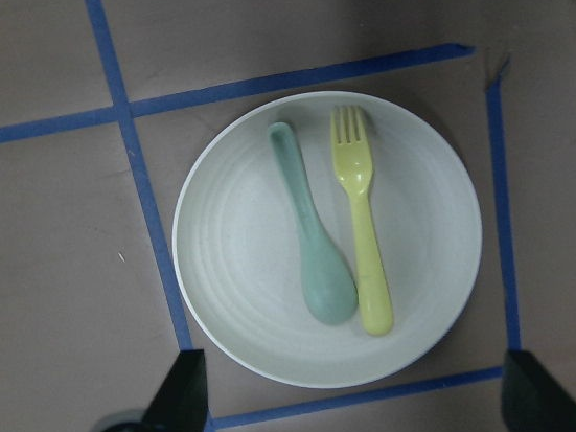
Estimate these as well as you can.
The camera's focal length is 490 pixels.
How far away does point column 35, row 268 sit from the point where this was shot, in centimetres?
35.4
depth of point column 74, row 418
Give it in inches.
15.3
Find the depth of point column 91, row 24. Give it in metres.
0.307
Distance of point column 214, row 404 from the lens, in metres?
0.386
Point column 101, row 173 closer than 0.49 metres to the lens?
yes
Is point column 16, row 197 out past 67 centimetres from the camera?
no
